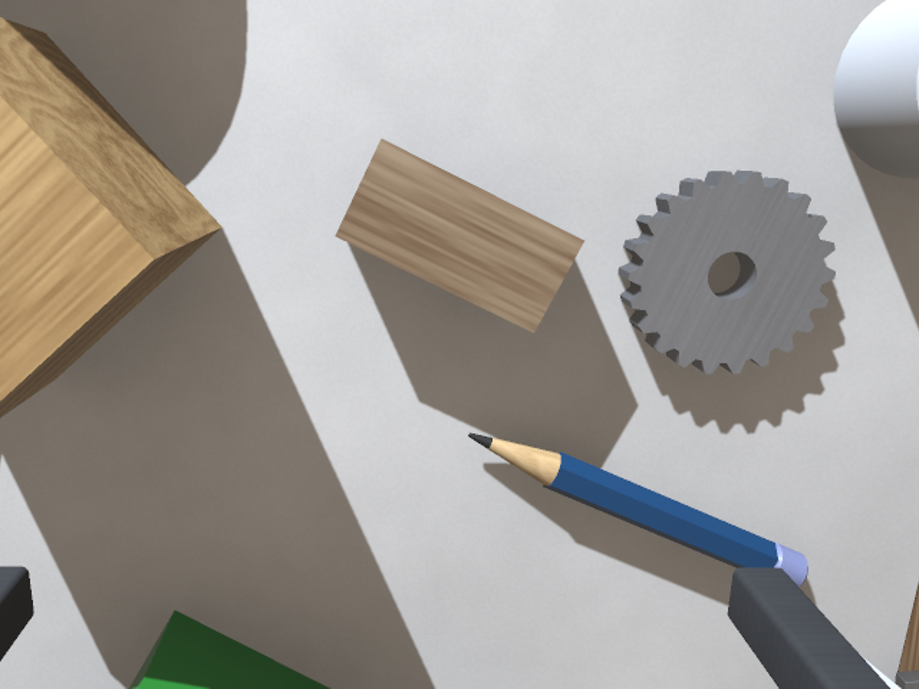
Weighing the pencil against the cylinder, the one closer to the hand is the pencil.
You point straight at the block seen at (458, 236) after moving 0.6 inches right and 1.5 inches up.
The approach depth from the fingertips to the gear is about 3.3 inches.
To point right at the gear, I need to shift 3.4 inches right and 1.0 inches up.
